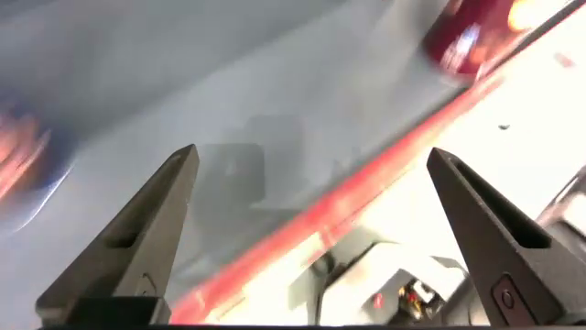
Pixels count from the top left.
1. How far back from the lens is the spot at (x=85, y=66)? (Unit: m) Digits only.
0.261
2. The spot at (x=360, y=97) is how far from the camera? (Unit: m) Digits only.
0.267
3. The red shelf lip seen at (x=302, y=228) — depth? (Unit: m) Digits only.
0.229
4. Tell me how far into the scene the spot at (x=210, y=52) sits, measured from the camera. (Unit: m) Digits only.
0.275
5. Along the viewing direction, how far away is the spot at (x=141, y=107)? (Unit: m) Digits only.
0.251
